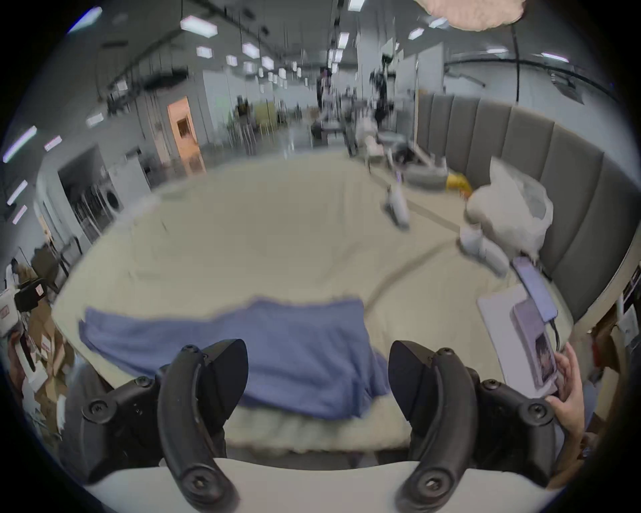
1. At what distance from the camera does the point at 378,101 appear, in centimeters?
Approximately 188.5cm.
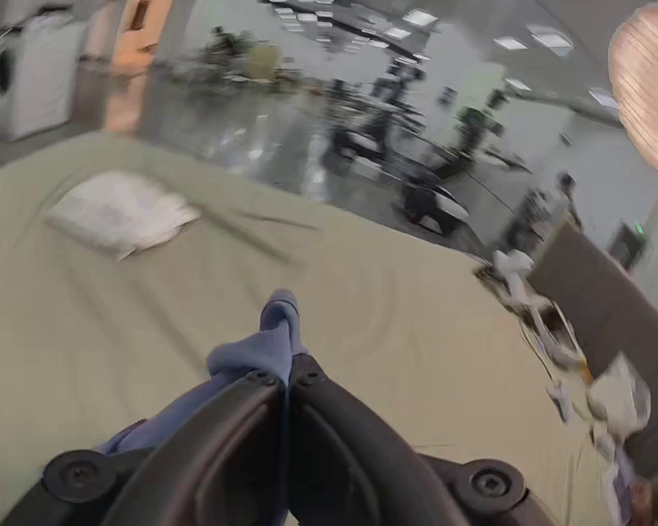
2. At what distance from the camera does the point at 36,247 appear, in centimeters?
Approximately 34.5cm.
